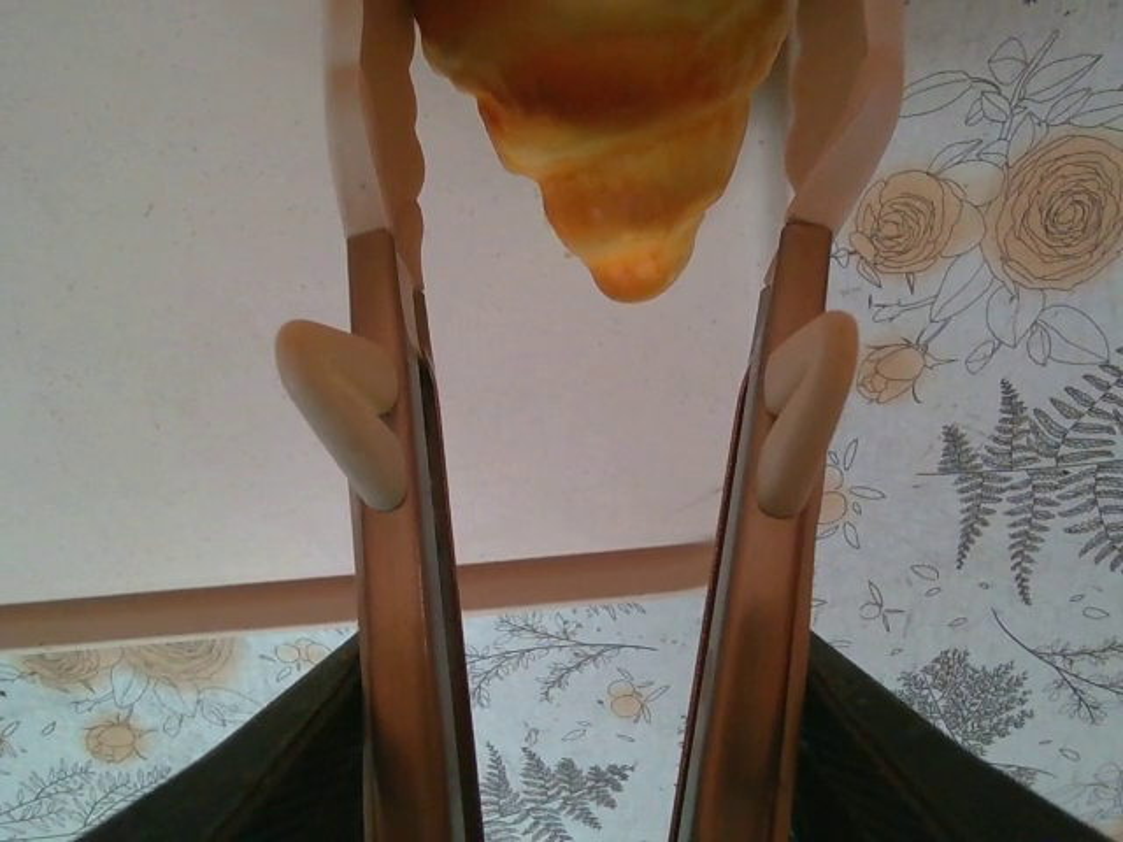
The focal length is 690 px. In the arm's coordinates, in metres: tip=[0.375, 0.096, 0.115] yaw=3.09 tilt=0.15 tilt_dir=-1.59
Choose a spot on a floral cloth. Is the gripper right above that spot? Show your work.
Floral cloth: at (969, 570)
Spot straight below the gripper: (575, 429)
Error right in the image ~ 0.123 m
Error up in the image ~ -0.050 m
Image right, in the arm's axes = (cos(yaw), sin(yaw)) = (cos(3.09), sin(3.09)) = (-0.999, 0.052)
Image up, in the arm's axes = (-sin(yaw), cos(yaw)) = (-0.052, -0.999)
Move = error right * image right + error up * image up = 0.123 * (-0.999, 0.052) + (-0.050) * (-0.052, -0.999) = (-0.120, 0.056) m
Target = tip + move = (0.375, 0.096) + (-0.120, 0.056) = (0.255, 0.152) m
Distance to move = sqrt((-0.120)**2 + 0.056**2) = 0.132 m
Lined up (within 0.02 m)? 0.132 >= 0.02, so no
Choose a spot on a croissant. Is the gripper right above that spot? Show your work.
Croissant: at (615, 100)
Spot straight below the gripper: (575, 429)
Error right in the image ~ 0.007 m
Error up in the image ~ 0.076 m
Image right, in the arm's axes = (cos(yaw), sin(yaw)) = (cos(3.09), sin(3.09)) = (-0.999, 0.052)
Image up, in the arm's axes = (-sin(yaw), cos(yaw)) = (-0.052, -0.999)
Move = error right * image right + error up * image up = 0.007 * (-0.999, 0.052) + 0.076 * (-0.052, -0.999) = (-0.011, -0.076) m
Target = tip + move = (0.375, 0.096) + (-0.011, -0.076) = (0.364, 0.020) m
Distance to move = sqrt((-0.011)**2 + (-0.076)**2) = 0.077 m
Lined up (within 0.02 m)? 0.077 >= 0.02, so no
